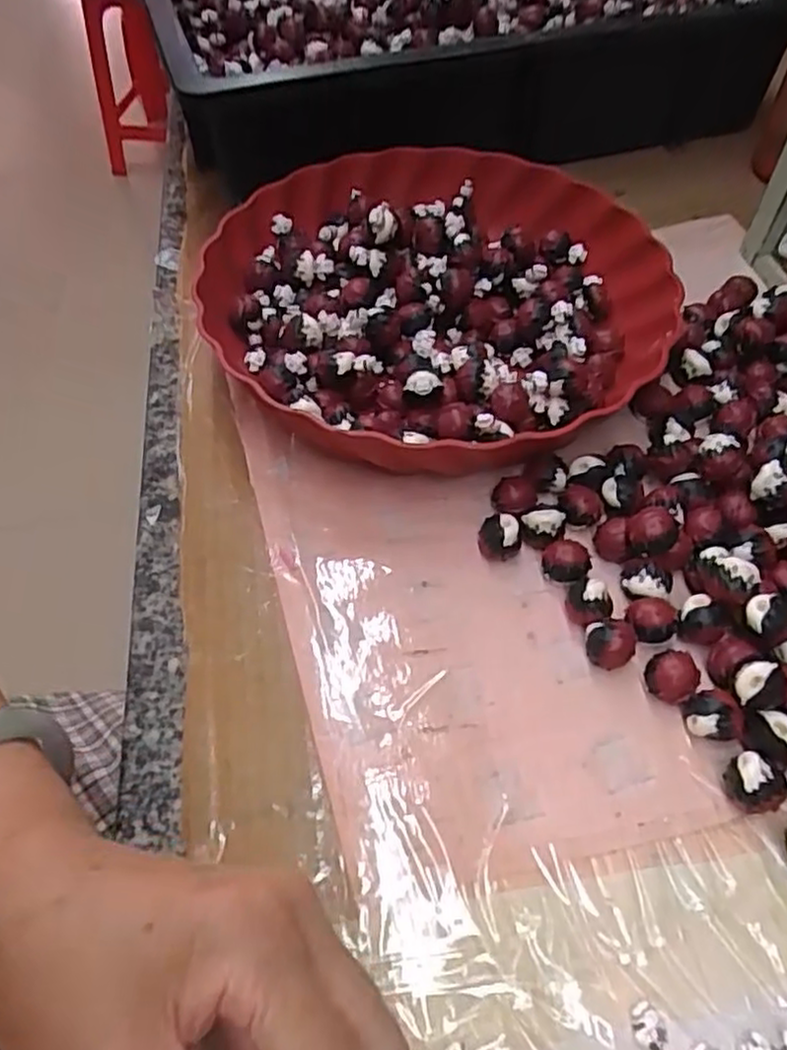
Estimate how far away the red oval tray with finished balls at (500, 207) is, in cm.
38.5
